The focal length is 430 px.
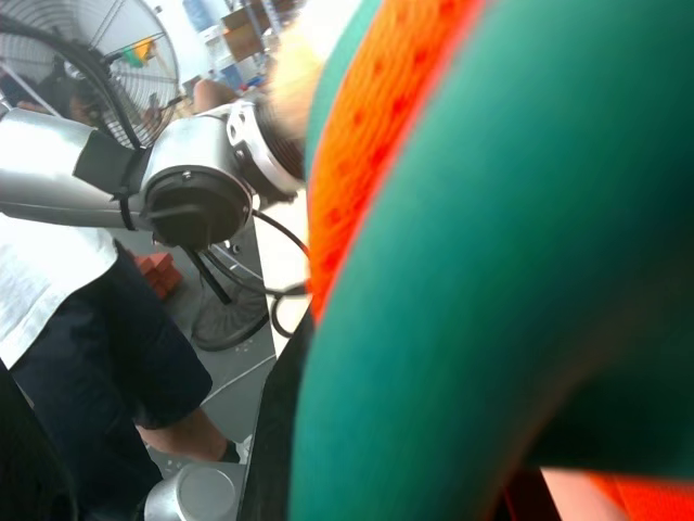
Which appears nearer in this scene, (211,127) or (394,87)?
(394,87)

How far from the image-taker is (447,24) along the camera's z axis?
0.061 m

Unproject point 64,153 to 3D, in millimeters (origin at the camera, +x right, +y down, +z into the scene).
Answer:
(-186, -71, 284)

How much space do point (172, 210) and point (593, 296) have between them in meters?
0.266

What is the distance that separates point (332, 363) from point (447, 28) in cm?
5.2

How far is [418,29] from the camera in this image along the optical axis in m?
0.065

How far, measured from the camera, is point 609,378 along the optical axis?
2.44 inches

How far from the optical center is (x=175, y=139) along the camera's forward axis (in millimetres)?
278

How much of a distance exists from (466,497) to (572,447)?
0.021m

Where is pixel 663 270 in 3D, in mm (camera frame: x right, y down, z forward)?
(40, 1, 52)

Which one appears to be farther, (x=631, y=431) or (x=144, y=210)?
(x=144, y=210)

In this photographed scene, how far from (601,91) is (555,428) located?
51 millimetres

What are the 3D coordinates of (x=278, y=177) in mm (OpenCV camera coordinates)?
(-41, -54, 278)

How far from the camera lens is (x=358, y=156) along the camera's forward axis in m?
0.069

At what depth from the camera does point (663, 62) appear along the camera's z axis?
1.91 inches

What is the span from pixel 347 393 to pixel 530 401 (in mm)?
26

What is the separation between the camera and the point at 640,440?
0.218 feet

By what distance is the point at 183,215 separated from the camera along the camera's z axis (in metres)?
0.277

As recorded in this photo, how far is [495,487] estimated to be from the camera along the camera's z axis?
6.5 cm

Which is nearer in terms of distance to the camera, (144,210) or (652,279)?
(652,279)

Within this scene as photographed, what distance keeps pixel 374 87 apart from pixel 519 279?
0.123 feet
